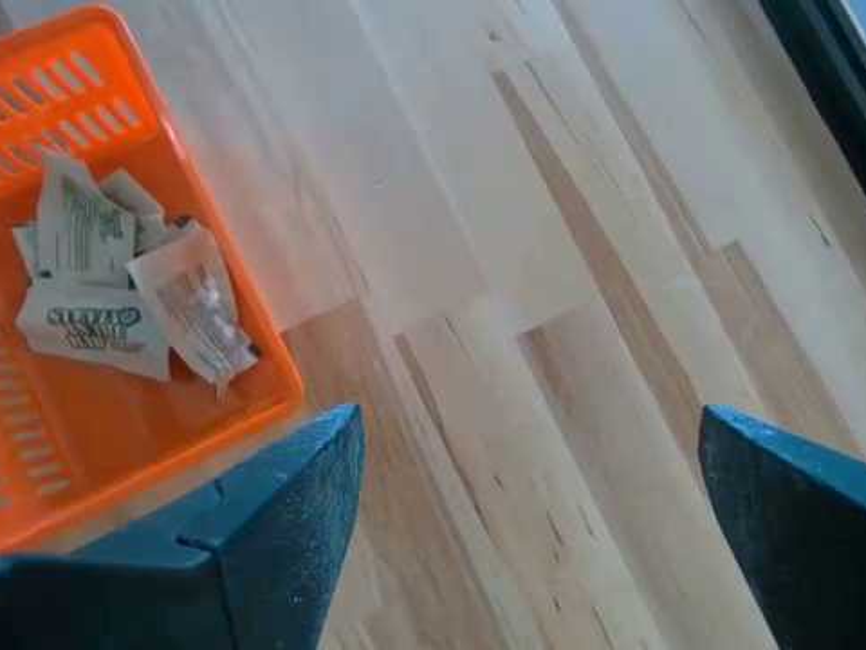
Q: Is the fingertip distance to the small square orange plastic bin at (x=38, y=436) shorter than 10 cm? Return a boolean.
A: false
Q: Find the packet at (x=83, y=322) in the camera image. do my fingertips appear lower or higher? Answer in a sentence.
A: The fingertips are lower in the camera image.
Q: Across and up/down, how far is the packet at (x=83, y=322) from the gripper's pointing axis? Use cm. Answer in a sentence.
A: To center the packet at (x=83, y=322) on the tool axis, the gripper moves 16.3 cm left and 2.0 cm down.
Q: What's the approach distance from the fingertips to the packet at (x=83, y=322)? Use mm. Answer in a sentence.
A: In the pointing direction, the distance still to close between the jaws and the packet at (x=83, y=322) is 113 mm.
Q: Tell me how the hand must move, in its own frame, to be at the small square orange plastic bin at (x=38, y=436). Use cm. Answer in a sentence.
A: The TCP reaches the small square orange plastic bin at (x=38, y=436) after a tool-frame translation of 17.4 cm left, 5.7 cm down and 9.0 cm forward.
